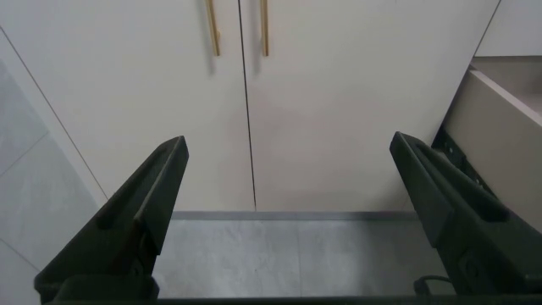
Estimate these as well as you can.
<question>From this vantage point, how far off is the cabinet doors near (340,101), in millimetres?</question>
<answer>546 millimetres, roughly.</answer>
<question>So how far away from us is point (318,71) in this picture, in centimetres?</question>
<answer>Estimated at 50.5 centimetres.</answer>
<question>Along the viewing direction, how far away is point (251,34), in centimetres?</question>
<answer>Maybe 45.9 centimetres.</answer>
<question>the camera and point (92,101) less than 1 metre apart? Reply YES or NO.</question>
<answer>YES</answer>
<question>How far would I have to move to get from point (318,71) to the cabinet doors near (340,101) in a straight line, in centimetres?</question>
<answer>They're about 8.0 centimetres apart.</answer>
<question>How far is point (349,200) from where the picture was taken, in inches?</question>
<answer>I'd estimate 29.7 inches.</answer>
